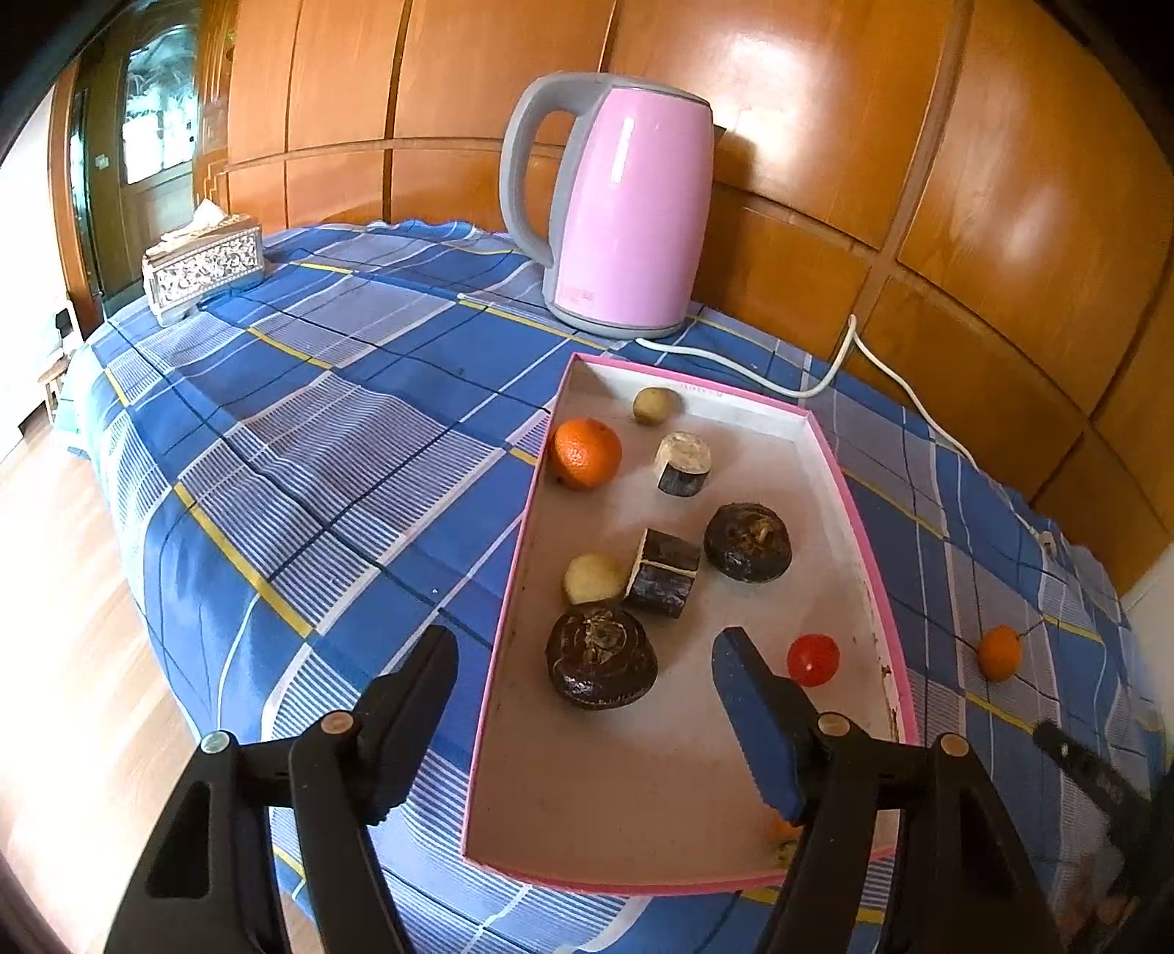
Input: If this were one lens of a stereo pair, which would show the larger disparity between left and right images: the pink kettle or the small red tomato at (813,657)?
Output: The small red tomato
Input: If a lamp at the camera lit two equally pale objects, which would get more light, the small red tomato at (813,657) or the pink kettle?
Output: The small red tomato
Input: Hooking the small red tomato at (813,657) and towing it leftward across the picture would take it which way, toward the centre or away from the centre?
Output: Toward the centre
Input: Which side edge of the frame is the small red tomato at (813,657) farthest from: left or right?
Output: Left
